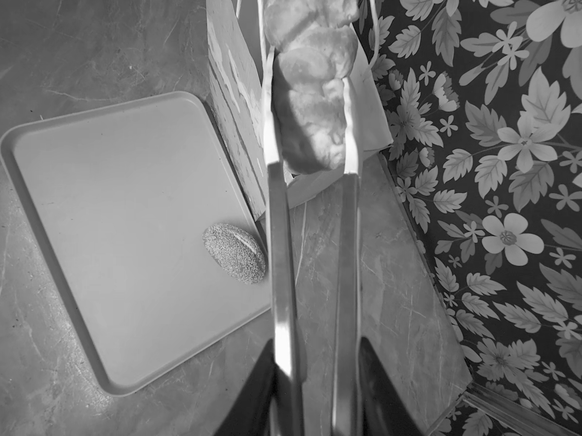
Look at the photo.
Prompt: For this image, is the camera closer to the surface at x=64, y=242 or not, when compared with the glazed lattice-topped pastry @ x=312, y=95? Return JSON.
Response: {"answer": false}

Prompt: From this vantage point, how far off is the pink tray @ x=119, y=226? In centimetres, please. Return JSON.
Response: {"answer_cm": 40.0}

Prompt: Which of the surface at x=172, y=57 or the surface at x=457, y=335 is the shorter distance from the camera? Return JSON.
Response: {"answer": "surface at x=172, y=57"}

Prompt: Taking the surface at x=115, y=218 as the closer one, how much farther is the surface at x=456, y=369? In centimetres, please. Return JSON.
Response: {"answer_cm": 12.0}

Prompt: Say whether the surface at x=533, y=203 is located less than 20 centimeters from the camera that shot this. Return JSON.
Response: {"answer": false}

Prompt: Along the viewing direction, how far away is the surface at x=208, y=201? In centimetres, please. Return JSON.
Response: {"answer_cm": 43.5}

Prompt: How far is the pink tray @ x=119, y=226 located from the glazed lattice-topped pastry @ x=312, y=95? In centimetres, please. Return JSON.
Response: {"answer_cm": 39.5}

